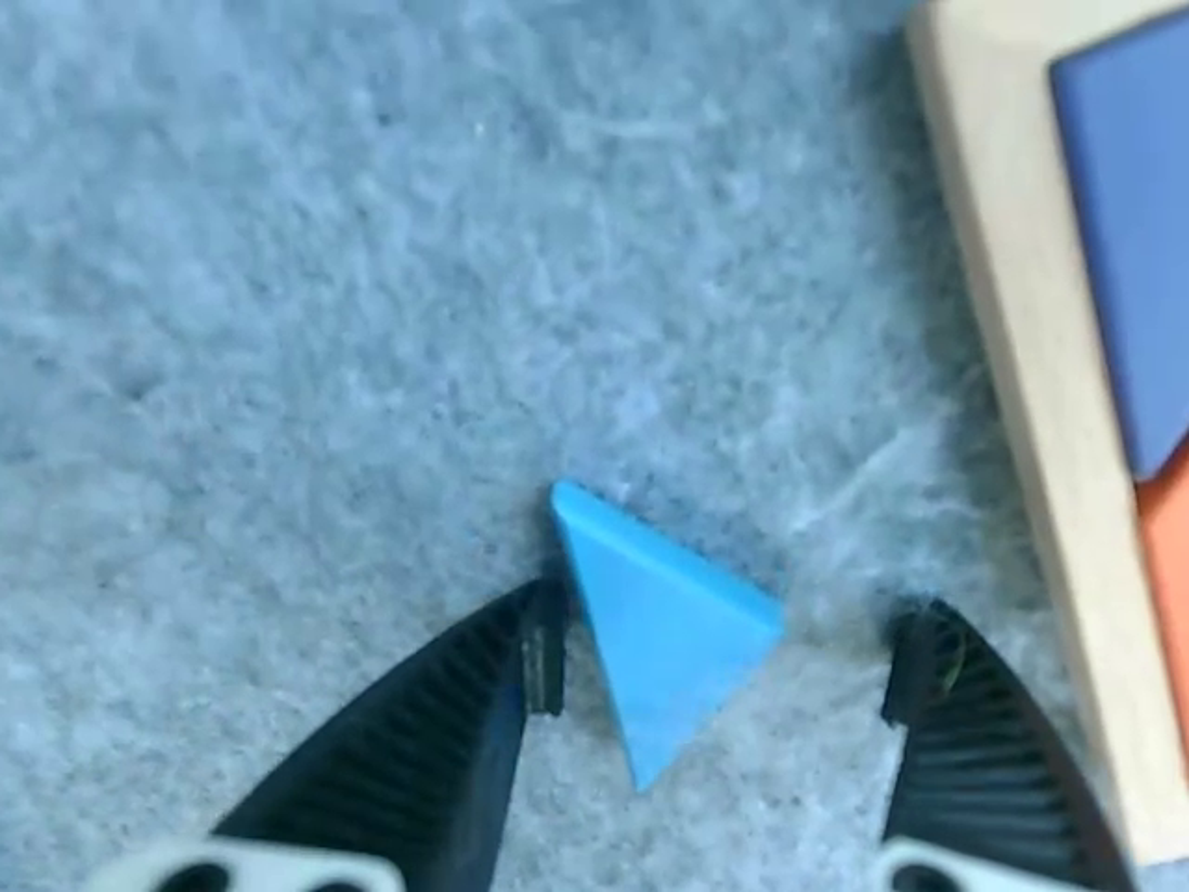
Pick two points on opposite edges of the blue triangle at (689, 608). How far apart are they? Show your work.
True size ≈ 2.2 cm
Endpoints: (593, 638), (757, 588)
Apparent size = √((757 - 593)² + (638 - 588)²) = 171 px
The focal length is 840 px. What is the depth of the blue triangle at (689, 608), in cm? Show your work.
Depth = focal length × true size / apparent size = 840 × 2.2 / 171 = 10.8 cm
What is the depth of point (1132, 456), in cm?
9.5
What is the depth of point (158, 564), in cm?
11.4
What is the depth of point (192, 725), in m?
0.126
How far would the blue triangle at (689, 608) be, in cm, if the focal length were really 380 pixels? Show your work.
Depth = focal length × true size / apparent size = 380 × 2.2 / 171 = 4.9 cm
